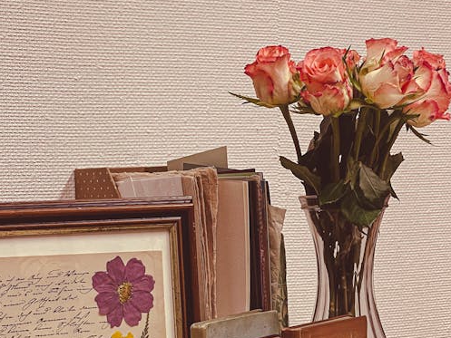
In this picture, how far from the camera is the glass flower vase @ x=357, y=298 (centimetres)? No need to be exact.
135 cm

